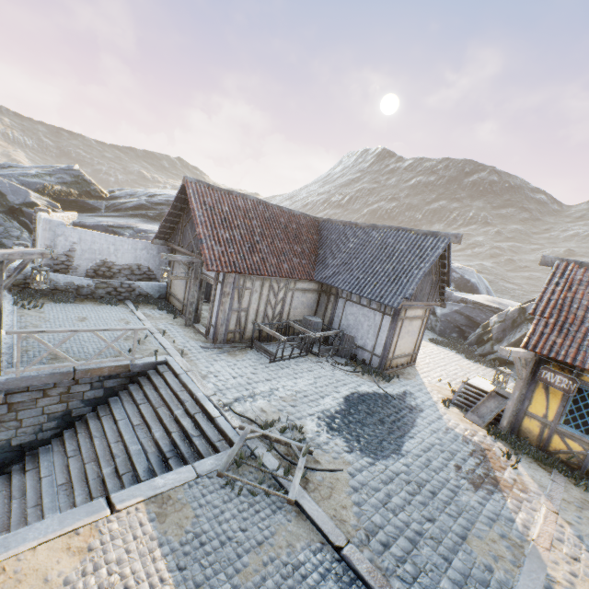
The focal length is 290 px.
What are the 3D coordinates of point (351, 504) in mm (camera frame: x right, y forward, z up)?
(1070, 5566, -3975)

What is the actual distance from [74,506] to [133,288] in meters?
9.73

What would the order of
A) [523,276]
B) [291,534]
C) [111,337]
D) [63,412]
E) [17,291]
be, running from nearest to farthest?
1. [291,534]
2. [63,412]
3. [111,337]
4. [17,291]
5. [523,276]

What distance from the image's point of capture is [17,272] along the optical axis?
6.84 metres

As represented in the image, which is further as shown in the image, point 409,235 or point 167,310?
point 167,310

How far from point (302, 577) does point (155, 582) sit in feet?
6.48

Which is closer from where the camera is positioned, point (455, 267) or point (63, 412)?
point (63, 412)

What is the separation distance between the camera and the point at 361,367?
1223 centimetres

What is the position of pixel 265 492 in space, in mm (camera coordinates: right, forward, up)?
(-528, 5367, -3614)

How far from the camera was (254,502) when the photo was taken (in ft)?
17.1

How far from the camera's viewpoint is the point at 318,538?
4820 mm

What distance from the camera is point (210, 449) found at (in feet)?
21.7

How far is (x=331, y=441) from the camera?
7.27 metres

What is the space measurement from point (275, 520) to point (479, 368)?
14.9 metres

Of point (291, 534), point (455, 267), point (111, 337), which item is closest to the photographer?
point (291, 534)

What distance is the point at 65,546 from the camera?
3975mm

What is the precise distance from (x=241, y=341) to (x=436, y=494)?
26.5 ft

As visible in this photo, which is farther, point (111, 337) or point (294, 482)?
point (111, 337)

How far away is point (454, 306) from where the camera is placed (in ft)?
71.8

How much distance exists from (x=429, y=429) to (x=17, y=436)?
1112cm

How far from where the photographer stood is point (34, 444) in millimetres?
7773

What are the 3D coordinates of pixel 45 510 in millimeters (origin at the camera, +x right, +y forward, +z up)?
(-5389, 6375, -4672)

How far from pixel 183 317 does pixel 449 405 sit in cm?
1130
